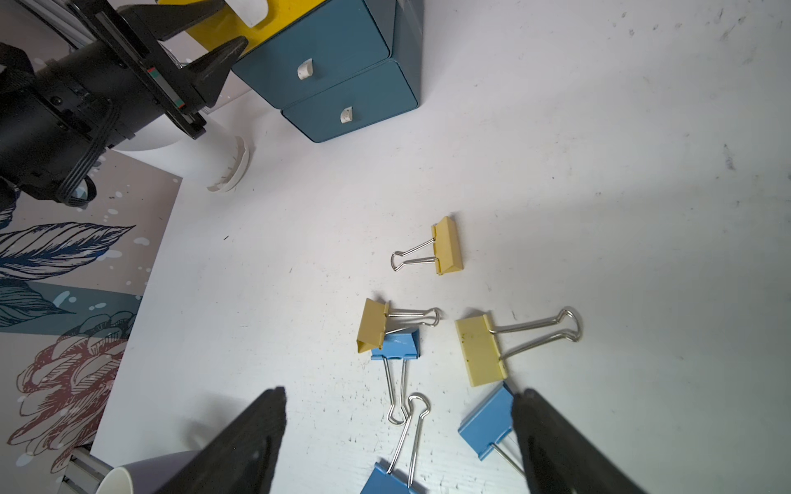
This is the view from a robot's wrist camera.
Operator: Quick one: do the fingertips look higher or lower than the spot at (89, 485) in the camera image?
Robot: Higher
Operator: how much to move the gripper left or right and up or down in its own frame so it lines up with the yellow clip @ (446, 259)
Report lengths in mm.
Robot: Right: 48mm, then down: 49mm
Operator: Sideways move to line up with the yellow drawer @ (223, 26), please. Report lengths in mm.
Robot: Left: 179mm
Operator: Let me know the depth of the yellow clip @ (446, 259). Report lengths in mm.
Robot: 278mm
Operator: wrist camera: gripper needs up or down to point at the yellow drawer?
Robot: Up
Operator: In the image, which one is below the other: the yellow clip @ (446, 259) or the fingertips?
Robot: The fingertips
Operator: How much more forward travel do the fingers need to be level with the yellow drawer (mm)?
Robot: 280mm
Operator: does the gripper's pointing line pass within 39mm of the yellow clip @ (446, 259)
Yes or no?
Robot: No
